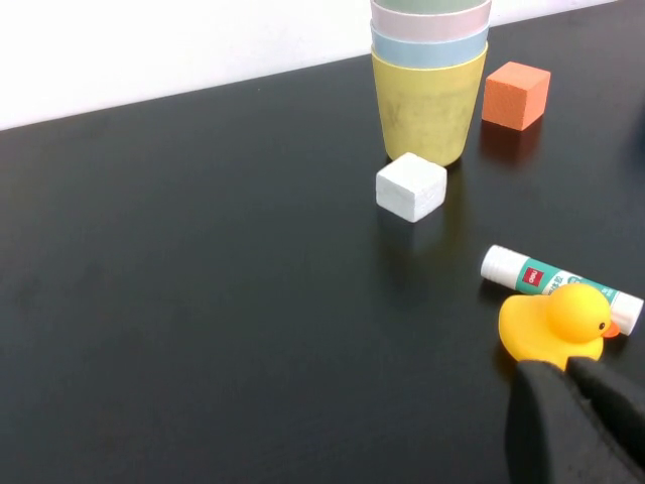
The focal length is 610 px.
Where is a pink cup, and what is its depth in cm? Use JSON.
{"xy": [410, 27], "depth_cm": 38.1}
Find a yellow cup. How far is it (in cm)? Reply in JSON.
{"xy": [426, 105], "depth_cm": 41.9}
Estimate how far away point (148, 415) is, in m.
0.306
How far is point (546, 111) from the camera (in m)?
0.516
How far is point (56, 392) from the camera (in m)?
0.321
